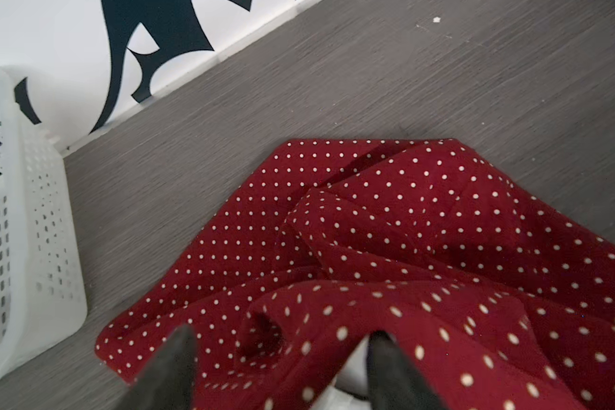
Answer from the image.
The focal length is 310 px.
> gripper close to the red cloth located at x=366, y=236: should it move right or left to back off?
Left
> Is 20 cm of forward travel enough to carry the fingertips beyond the point where they line up with the red cloth located at x=366, y=236? Reply YES or NO.
YES
